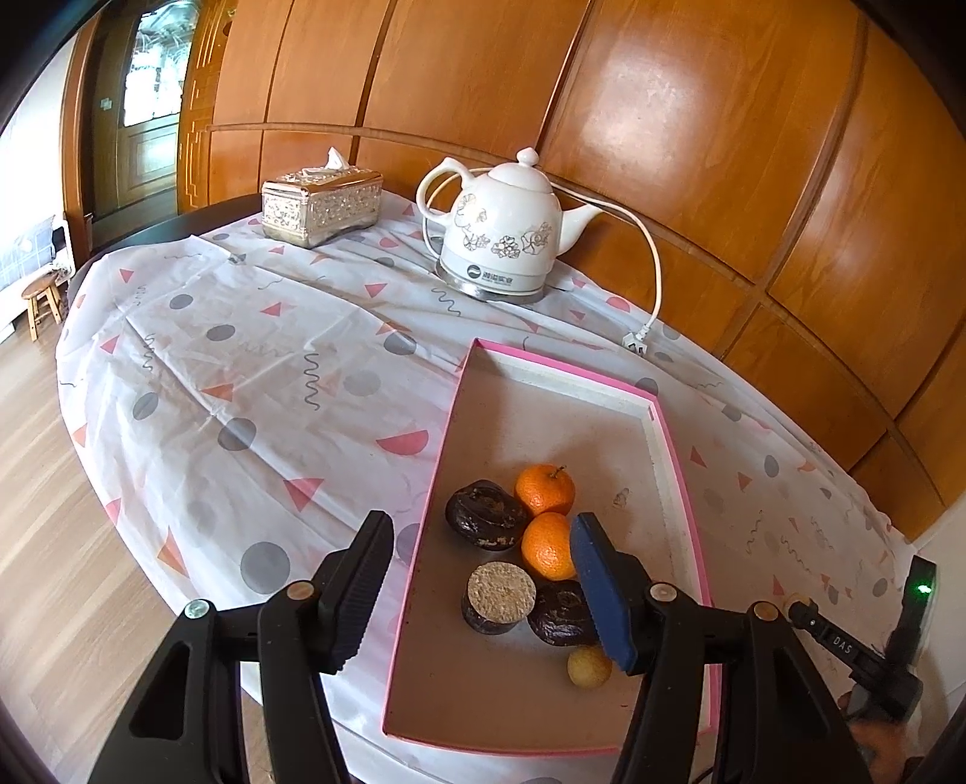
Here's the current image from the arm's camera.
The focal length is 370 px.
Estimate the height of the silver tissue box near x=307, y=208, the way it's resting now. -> ~9.7cm.
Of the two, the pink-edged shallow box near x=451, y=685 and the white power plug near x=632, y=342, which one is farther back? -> The white power plug.
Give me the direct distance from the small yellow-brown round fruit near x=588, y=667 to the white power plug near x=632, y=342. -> ~38.0cm.
